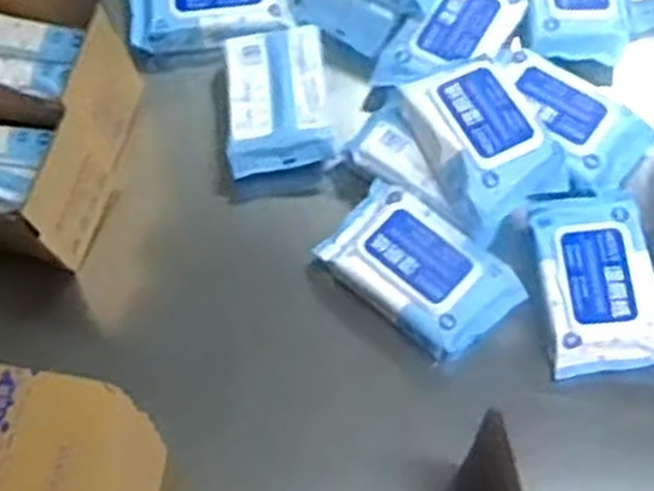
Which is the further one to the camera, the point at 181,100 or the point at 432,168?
the point at 181,100

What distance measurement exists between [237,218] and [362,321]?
0.174 metres

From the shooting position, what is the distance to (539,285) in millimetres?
858

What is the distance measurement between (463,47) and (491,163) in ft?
0.554

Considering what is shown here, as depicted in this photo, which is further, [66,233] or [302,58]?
[302,58]

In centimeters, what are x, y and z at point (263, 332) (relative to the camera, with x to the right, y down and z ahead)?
(-6.4, 8.9, 90.8)

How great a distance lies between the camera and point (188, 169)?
959mm

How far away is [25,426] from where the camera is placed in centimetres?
57.4

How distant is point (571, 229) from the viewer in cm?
87.0

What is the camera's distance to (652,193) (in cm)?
90.2

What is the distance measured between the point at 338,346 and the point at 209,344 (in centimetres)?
14.3

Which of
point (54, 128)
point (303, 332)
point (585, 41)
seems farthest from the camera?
point (585, 41)

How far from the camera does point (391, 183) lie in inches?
35.52

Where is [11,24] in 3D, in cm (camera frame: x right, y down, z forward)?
(-30.0, -20.8, 87.2)

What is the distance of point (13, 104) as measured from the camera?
2.648ft

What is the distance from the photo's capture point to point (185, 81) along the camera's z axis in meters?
0.994

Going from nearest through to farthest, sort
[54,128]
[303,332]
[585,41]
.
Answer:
[54,128] < [303,332] < [585,41]

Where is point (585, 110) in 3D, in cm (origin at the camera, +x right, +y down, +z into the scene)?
(26.0, -13.4, 92.7)

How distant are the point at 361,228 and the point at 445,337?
13.7 cm

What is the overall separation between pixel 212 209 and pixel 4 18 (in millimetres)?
268

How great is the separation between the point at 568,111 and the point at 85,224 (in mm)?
494

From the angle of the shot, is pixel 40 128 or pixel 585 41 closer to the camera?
pixel 40 128

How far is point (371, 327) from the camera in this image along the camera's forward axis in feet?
2.842
